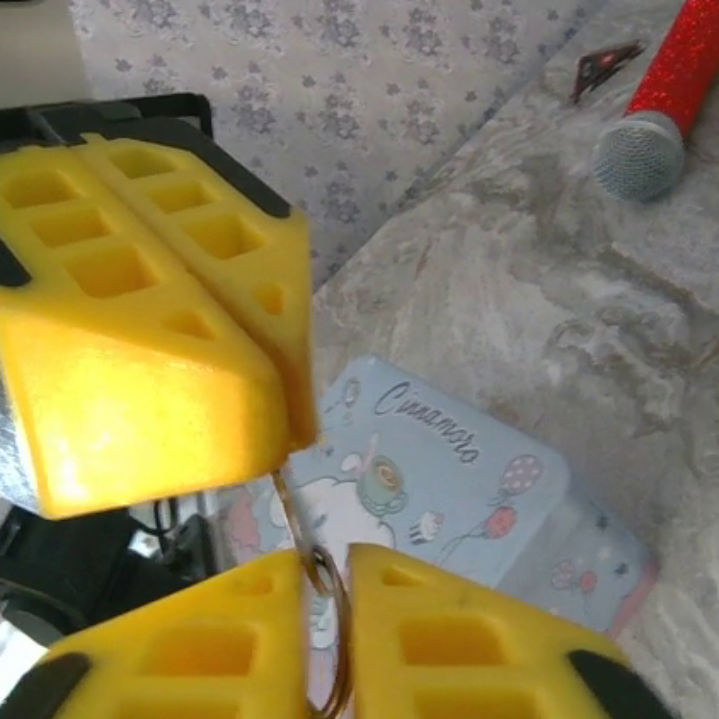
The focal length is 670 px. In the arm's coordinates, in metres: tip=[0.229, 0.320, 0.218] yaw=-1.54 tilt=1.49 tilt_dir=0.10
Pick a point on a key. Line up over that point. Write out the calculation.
Key: pixel (317, 571)
Spot straight below the gripper: (330, 581)
Offset right in the picture: about 0.003 m
Offset up in the picture: about -0.004 m
Picture right, in the arm's axes = (cos(yaw), sin(yaw)) = (cos(-1.54), sin(-1.54)) = (0.031, -1.000)
Picture up, in the arm's axes = (-sin(yaw), cos(yaw)) = (1.000, 0.031)
Move = offset right * picture right + offset up * picture up = 0.003 * (0.031, -1.000) + (-0.004) * (1.000, 0.031) = (-0.004, -0.003) m
Target = tip + move = (0.229, 0.320) + (-0.004, -0.003) = (0.225, 0.317) m
Length of the move = sqrt((-0.004)^2 + (-0.003)^2) = 0.005 m
Lined up already (within 0.02 m)? 0.005 < 0.02, so yes
